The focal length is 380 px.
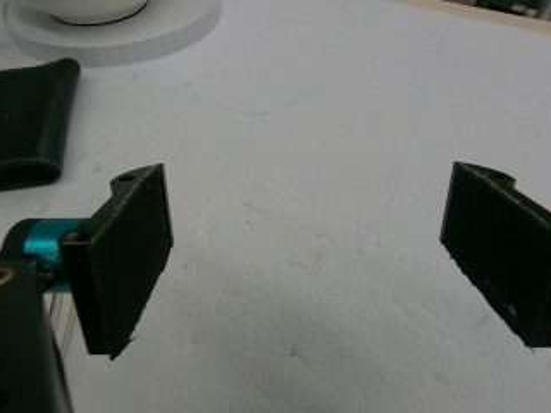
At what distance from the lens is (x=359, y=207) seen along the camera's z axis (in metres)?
0.183

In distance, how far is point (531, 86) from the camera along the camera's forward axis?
10.02 inches

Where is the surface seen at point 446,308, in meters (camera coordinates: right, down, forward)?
(0.068, 0.041, 0.149)

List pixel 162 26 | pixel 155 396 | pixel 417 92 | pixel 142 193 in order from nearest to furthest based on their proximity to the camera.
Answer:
1. pixel 142 193
2. pixel 155 396
3. pixel 417 92
4. pixel 162 26

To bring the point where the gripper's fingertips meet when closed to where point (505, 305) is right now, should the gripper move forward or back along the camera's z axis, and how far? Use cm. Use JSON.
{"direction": "back", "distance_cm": 2.9}

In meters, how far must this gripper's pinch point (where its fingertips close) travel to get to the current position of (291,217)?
0.066

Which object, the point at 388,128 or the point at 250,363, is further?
the point at 388,128

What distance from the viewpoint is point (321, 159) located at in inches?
8.09

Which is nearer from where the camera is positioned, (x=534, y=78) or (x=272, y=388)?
(x=272, y=388)

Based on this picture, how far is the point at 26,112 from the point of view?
201 millimetres

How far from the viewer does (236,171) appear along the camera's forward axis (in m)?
0.199

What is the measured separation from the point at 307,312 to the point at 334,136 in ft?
0.363

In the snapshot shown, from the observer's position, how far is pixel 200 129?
0.220 metres

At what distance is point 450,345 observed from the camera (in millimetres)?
140

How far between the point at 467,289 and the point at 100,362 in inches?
5.82

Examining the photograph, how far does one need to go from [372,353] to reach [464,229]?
6.3 cm

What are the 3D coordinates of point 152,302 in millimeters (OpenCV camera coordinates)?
(-50, 39, 152)

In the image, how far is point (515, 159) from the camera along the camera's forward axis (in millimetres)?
205

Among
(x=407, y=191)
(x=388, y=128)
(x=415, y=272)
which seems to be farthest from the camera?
(x=388, y=128)

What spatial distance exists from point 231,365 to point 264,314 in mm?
23

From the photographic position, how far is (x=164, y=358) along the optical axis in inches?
5.38

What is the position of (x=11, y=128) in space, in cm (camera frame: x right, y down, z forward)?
(-13.7, -4.1, 19.3)

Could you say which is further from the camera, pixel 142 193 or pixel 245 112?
pixel 245 112

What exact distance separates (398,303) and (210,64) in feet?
0.672

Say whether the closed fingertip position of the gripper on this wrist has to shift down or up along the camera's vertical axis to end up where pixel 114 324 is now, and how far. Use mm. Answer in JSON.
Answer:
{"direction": "down", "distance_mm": 18}

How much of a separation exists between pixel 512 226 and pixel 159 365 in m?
0.120

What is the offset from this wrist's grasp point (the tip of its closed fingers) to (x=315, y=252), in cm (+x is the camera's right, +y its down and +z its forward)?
(0.9, 1.4, 5.3)
